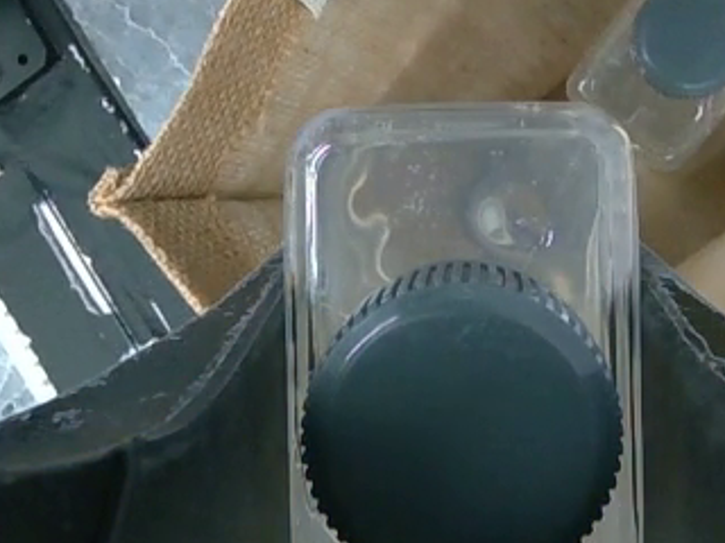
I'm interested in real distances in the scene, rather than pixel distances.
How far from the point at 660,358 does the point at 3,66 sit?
1.552 feet

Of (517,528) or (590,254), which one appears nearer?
(517,528)

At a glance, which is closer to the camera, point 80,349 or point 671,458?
point 671,458

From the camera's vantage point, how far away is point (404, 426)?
105mm

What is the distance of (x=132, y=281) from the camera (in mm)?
499

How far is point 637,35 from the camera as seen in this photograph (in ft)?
0.80

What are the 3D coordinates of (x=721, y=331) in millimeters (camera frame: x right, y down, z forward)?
(42, 7, 100)

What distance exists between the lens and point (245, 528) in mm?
91

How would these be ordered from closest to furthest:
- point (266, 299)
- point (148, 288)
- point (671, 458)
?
point (671, 458)
point (266, 299)
point (148, 288)

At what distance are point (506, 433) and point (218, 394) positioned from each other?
1.38 inches

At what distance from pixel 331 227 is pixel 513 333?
0.04 m

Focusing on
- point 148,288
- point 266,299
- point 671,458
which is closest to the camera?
point 671,458

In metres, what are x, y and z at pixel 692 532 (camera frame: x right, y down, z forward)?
(0.033, 0.026, 0.088)

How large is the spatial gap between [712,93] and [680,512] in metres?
0.18

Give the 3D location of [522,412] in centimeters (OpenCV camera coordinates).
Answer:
(1.9, 1.6, 10.3)

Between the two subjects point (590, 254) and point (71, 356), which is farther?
point (71, 356)

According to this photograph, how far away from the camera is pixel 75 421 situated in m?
0.08

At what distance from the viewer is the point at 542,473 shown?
0.340 ft

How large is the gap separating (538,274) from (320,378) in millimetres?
39

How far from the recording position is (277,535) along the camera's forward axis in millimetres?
106

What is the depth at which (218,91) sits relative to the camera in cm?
20.5

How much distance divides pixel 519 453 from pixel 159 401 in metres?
0.04

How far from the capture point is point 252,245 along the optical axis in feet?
0.76
